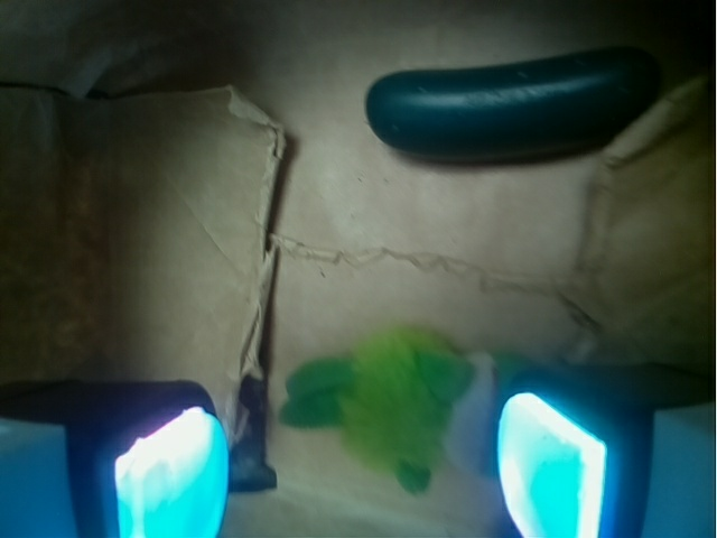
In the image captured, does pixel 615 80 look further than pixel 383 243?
No

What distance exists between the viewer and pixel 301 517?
148 millimetres

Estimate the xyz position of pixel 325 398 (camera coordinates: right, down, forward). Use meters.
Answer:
(-0.006, 0.047, 0.139)

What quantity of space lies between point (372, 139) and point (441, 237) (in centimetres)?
3.9

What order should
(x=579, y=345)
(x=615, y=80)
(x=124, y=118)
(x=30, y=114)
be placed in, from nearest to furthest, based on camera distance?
(x=615, y=80), (x=579, y=345), (x=30, y=114), (x=124, y=118)

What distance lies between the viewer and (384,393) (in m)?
0.13

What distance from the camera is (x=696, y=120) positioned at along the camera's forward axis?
81mm

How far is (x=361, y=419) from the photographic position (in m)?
0.14

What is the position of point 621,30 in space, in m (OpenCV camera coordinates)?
(0.074, -0.065, 0.087)

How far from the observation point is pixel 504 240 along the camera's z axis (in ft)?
0.36

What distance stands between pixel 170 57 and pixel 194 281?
88mm

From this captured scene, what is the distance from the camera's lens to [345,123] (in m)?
0.12

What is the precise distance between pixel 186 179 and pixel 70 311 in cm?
8.5

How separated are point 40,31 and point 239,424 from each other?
0.15 metres

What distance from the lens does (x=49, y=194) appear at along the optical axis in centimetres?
14.6

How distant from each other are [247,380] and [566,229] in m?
0.12

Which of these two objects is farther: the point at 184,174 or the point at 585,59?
the point at 184,174

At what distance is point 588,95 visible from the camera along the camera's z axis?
0.08m

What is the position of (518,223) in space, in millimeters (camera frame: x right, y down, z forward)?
(53, -15, 109)

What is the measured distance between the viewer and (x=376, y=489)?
13.6 centimetres

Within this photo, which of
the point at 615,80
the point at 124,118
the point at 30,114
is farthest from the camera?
the point at 124,118

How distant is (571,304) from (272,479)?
0.433 feet

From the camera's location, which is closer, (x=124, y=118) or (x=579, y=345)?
(x=579, y=345)
